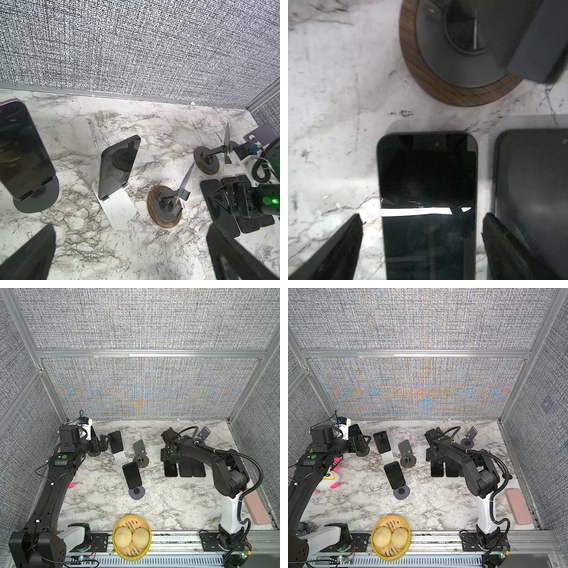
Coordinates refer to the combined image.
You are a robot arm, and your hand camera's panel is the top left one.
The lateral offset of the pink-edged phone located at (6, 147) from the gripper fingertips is 16.6 centimeters to the left.
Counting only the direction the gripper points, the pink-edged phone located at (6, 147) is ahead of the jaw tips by 12.7 centimeters.
